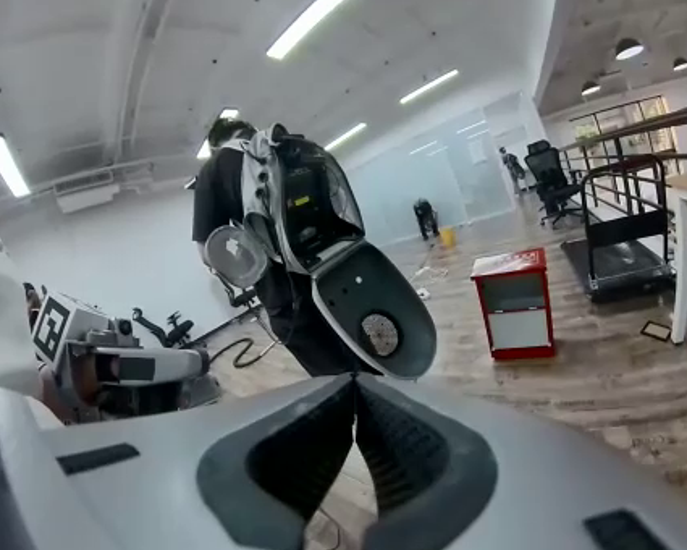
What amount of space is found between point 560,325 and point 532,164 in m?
2.752

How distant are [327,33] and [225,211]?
385.8 centimetres

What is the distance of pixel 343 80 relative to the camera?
4.031m

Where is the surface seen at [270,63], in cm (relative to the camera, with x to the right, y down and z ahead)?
(-115.8, -318.2, 290.2)

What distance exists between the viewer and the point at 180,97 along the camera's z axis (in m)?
2.724

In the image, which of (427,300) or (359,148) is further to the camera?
(359,148)

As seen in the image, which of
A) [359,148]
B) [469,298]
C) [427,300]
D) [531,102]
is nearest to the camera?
[469,298]

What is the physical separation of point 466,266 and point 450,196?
3246 mm

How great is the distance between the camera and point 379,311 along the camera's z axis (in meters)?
0.799

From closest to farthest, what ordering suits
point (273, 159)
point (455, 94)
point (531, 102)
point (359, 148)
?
point (273, 159) < point (531, 102) < point (455, 94) < point (359, 148)

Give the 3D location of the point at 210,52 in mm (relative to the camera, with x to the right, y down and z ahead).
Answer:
(-1751, -2790, 2208)

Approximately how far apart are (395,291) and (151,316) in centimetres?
441.2

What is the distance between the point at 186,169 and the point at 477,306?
4.938m

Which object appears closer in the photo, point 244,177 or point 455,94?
point 244,177

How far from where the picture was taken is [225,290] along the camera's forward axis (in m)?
4.511

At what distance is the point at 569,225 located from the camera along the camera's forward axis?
237.1 centimetres

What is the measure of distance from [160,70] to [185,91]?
58.2cm

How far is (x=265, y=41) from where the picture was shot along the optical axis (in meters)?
2.405

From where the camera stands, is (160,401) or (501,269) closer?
(160,401)

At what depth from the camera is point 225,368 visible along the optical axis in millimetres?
2607

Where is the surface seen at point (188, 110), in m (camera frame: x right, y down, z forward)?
(-2.531, -2.566, 3.073)

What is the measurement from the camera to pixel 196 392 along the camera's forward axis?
1.945 meters

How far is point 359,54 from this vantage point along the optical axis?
131.62 inches
